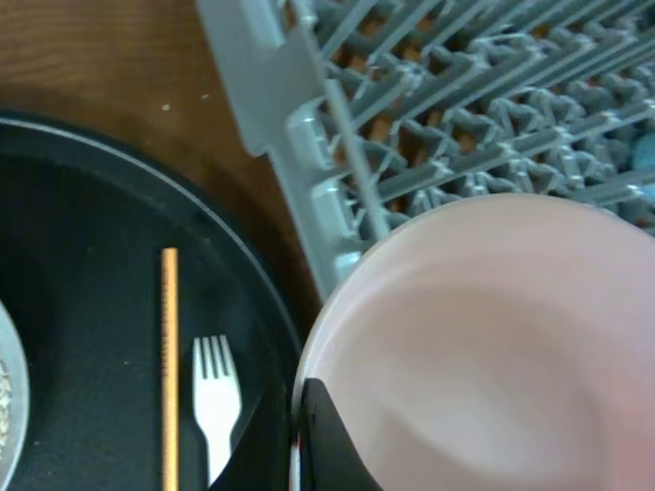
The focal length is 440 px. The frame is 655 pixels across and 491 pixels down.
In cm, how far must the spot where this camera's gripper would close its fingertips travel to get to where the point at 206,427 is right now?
17.9

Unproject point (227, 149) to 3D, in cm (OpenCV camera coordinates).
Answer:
(-6.7, -6.4, 29.0)

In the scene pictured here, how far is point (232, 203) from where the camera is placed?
11.21 inches

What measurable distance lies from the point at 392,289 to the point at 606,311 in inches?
2.46

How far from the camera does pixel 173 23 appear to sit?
288mm

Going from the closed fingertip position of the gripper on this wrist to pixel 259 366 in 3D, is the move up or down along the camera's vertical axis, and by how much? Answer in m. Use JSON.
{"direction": "down", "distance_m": 0.041}

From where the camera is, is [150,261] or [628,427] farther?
[150,261]

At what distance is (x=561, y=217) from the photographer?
120 millimetres

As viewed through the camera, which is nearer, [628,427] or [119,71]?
[628,427]

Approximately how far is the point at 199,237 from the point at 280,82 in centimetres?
10.3

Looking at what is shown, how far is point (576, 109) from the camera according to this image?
1.375 feet

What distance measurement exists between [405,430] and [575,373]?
0.177ft

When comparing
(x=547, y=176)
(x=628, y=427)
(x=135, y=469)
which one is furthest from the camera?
(x=547, y=176)

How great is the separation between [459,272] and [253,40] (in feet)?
0.616

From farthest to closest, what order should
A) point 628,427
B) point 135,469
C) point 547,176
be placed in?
point 547,176, point 135,469, point 628,427

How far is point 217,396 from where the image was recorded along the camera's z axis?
24.9 centimetres

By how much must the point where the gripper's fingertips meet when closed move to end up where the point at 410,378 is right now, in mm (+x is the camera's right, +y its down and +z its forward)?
(32, 7, 42)

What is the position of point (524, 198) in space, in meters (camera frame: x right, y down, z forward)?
(0.051, -0.012, 0.117)

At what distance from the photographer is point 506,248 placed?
0.418 ft

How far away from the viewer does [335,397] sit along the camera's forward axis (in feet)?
0.420

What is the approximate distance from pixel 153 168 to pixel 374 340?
183 mm

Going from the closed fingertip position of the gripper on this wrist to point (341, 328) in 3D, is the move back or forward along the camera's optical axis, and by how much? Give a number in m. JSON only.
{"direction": "forward", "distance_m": 0.029}

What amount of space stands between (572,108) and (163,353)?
40.5 cm

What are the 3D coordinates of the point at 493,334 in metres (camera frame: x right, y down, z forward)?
(0.050, 0.027, 0.138)

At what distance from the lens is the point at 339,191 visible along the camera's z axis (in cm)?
23.8

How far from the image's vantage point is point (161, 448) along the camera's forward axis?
0.241 meters

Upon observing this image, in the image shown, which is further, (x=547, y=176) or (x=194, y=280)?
(x=547, y=176)
